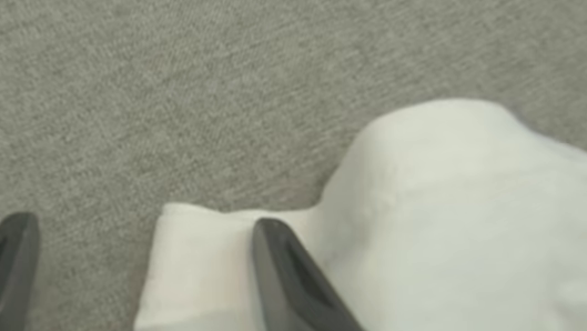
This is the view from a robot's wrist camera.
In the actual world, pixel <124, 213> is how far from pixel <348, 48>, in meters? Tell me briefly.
A straight line from pixel <124, 213> to pixel <348, 48> would be 0.07 meters long.
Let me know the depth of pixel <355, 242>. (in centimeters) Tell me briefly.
The distance from the camera to pixel <355, 242> is 11 centimeters.
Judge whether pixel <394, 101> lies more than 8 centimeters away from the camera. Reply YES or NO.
YES.
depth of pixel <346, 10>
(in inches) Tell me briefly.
Measured from the camera, pixel <346, 10> is 6 inches away.
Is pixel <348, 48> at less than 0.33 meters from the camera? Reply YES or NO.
YES.
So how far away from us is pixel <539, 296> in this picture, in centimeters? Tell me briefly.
The estimated depth of pixel <539, 296> from the camera is 11 centimeters.
